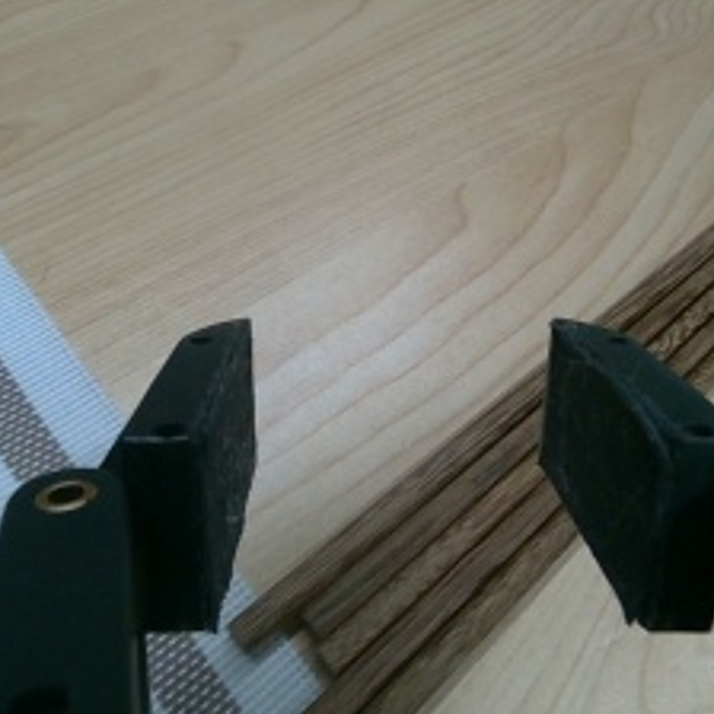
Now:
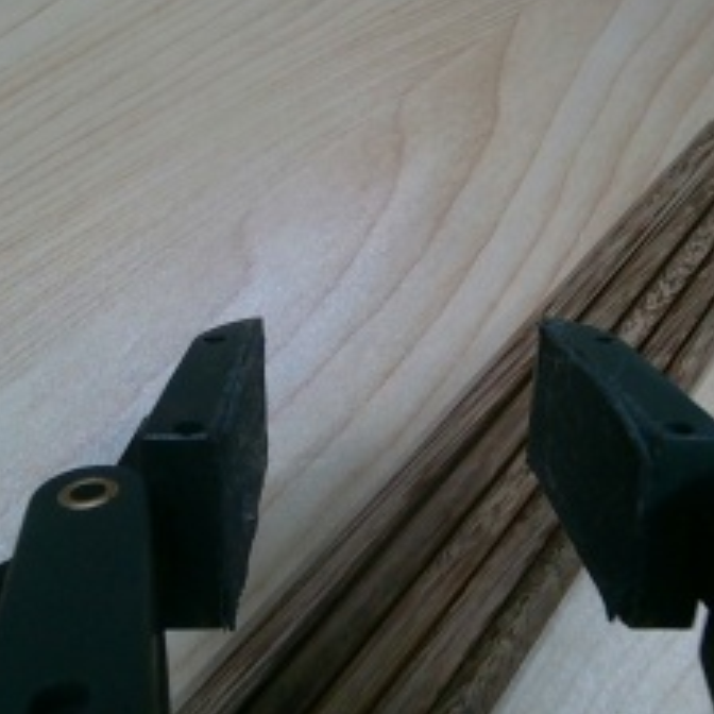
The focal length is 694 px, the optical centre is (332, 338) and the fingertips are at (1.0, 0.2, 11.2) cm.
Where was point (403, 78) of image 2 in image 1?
[564, 111]
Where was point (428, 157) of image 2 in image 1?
[580, 168]
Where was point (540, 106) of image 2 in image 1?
[662, 140]
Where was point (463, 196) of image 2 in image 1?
[595, 205]
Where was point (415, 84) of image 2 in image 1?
[573, 116]
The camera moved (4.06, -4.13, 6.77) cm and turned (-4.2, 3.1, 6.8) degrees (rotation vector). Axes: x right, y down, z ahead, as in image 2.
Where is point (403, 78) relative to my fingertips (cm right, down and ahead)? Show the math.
Match in image 1: (564, 111)
Lens distortion: small
With the camera's turn undone = (564, 111) rotated by (4.2, -3.1, -6.8) degrees = (497, 33)
Disparity in x = 497 − 403 = 94 px
Pixels from centre = 497 − 332 = 165 px
Depth = (focal length × move right − pixels from centre × move ahead) / disparity = (694 × 4.06 − 165 × 6.77) / 94 = (2817.64 − 1117.05) / 94 = 1700.59 / 94 = 18.1 cm
Right of the camera = (x − centre x) × depth / focal length = (403 − 332) × 18.1 / 694 = 1.9 cm
Down from the camera = (y − centre y) × depth / focal length = (78 − 338) × 18.1 / 694 = -6.8 cm
From the fingertips = (right, down, depth) − fingertips = (1.9, -6.8, 18.1) − (1.0, 0.2, 11.2) = (0.9, -7.0, 6.9) cm
Between the fingers? no
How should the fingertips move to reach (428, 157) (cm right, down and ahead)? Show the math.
Match in image 1: (580, 168)
Lens distortion: small
With the camera's turn undone = (580, 168) rotated by (4.2, -3.1, -6.8) degrees = (519, 90)
Disparity in x = 519 − 428 = 91 px
Pixels from centre = 519 − 332 = 187 px
Depth = (focal length × move right − pixels from centre × move ahead) / disparity = (694 × 4.06 − 187 × 6.77) / 91 = (2817.64 − 1265.99) / 91 = 1551.65 / 91 = 17.1 cm
Right of the camera = (x − centre x) × depth / focal length = (428 − 332) × 17.1 / 694 = 2.4 cm
Down from the camera = (y − centre y) × depth / focal length = (157 − 338) × 17.1 / 694 = -4.5 cm
From the fingertips = (right, down, depth) − fingertips = (2.4, -4.5, 17.1) − (1.0, 0.2, 11.2) = (1.4, -4.7, 5.9) cm
Between the fingers? no
